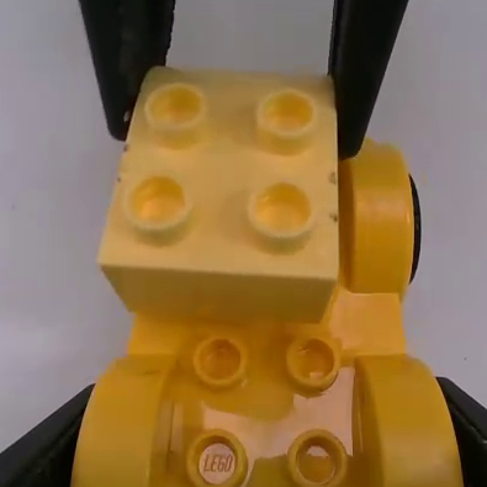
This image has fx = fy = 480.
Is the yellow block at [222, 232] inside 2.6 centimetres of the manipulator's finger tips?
no
